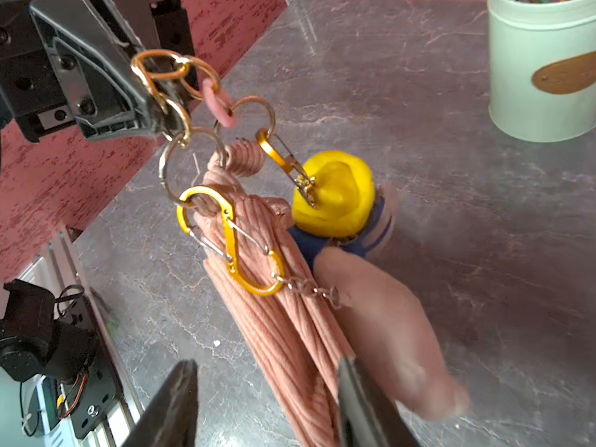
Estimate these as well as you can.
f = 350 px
**Is the oval brown label left or right of the gripper, and by how much? [cm]**
26.4 centimetres right.

**Is the pink gathered strap at (288, 324) left or right of the gripper, and by how much? [cm]**
1.0 centimetres right.

**Is the green pencil cup left or right of the gripper, and by how much? [cm]**
24.3 centimetres right.

**Quick check: fingertips to the green pencil cup, along the approach axis, how far? [cm]**
24.6 centimetres.

**How far must the end effector move forward until its tips are level with the pink gathered strap at (288, 324)? [cm]**
4.7 centimetres.

